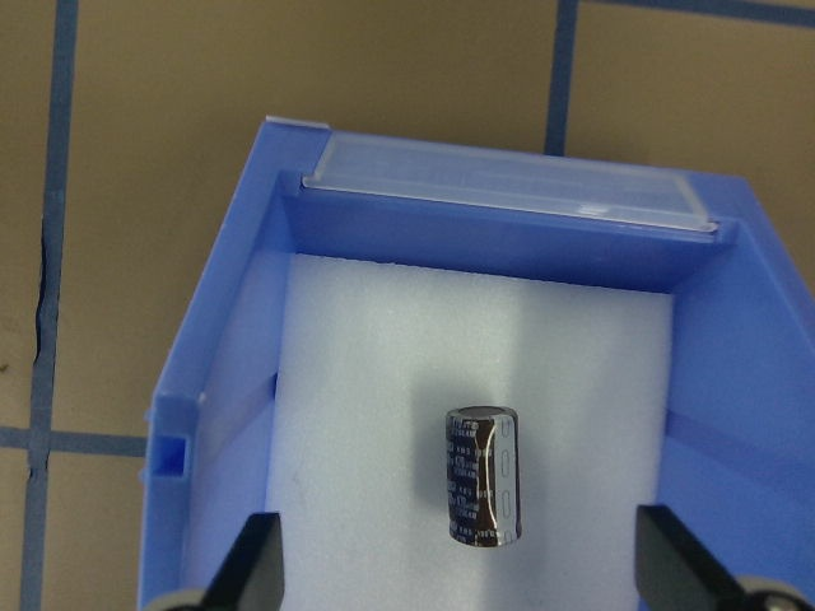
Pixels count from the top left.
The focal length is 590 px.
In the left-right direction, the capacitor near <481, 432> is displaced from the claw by 0.017 metres right.
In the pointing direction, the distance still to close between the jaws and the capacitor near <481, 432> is 0.080 metres.
